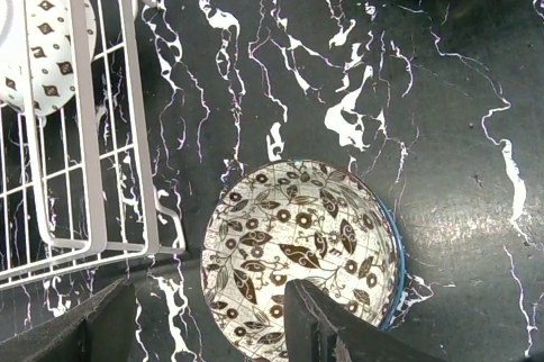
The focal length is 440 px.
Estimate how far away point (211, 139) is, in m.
0.354
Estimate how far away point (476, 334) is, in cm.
26.1
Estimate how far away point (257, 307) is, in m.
0.281
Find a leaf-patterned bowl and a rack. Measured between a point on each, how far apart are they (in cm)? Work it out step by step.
Leaf-patterned bowl: at (298, 220), depth: about 28.4 cm
Rack: at (61, 188), depth: about 42.7 cm
Offset across the image: about 21.2 cm
Depth offset = 42.7 - 28.4 = 14.3 cm
Total distance = sqrt(offset across the image^2 + depth offset^2) = sqrt(21.2^2 + 14.3^2) = 25.6 cm
